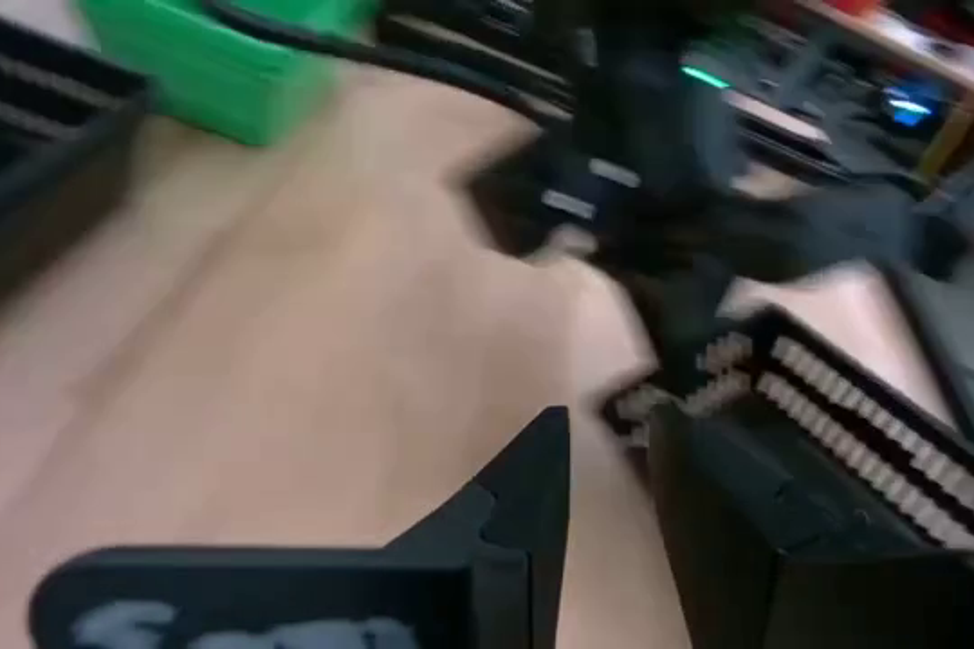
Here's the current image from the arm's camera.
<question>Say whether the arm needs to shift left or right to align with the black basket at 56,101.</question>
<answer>left</answer>
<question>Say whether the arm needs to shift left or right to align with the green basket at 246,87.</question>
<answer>left</answer>
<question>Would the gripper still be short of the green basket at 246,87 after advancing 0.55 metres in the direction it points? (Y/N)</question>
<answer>N</answer>
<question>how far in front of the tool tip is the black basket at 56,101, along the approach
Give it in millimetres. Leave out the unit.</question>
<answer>186</answer>
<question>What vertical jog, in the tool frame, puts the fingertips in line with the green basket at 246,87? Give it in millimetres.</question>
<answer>up: 68</answer>
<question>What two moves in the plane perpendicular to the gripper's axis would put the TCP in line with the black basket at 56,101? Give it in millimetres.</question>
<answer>left: 235, up: 60</answer>
